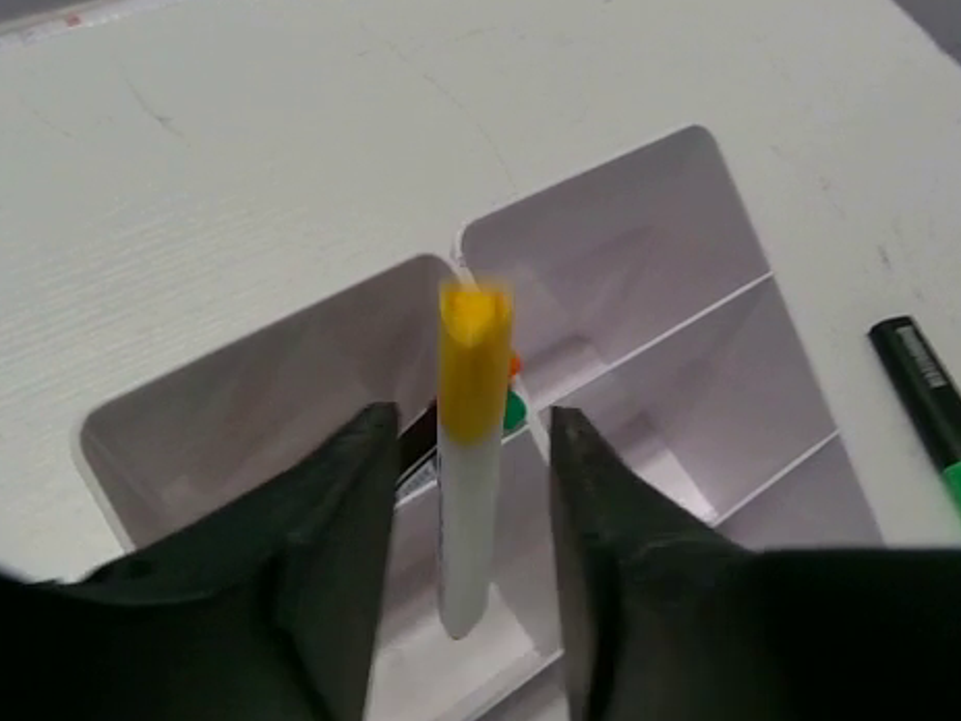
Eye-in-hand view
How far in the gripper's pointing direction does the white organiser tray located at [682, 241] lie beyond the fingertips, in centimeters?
11.8
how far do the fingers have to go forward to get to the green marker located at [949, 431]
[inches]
4.5
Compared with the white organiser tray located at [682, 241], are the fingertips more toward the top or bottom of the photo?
bottom
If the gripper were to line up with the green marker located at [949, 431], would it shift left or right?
right
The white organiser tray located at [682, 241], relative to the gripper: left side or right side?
right
